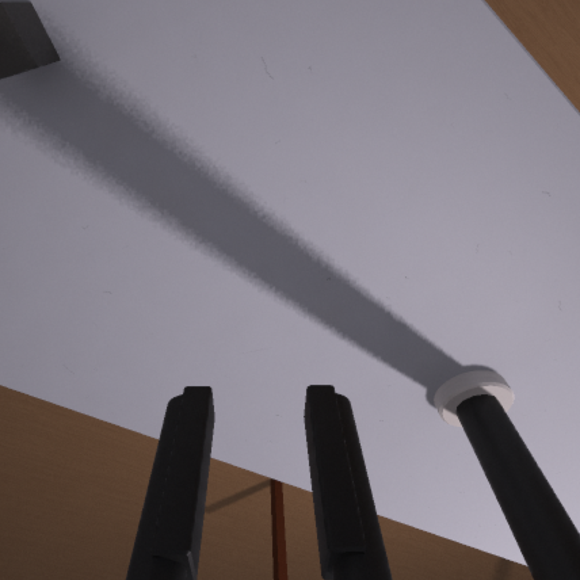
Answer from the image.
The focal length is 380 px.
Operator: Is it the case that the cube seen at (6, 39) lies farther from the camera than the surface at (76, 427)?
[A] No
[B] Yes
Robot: A
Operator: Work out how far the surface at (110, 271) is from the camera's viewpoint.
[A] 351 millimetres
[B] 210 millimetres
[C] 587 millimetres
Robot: A
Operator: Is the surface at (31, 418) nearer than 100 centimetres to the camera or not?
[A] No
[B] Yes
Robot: A
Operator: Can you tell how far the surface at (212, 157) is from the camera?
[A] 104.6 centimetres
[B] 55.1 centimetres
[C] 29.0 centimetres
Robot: C
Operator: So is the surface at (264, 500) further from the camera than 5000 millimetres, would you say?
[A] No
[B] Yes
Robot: A
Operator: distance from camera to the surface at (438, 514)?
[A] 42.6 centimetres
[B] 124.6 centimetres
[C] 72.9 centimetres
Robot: C
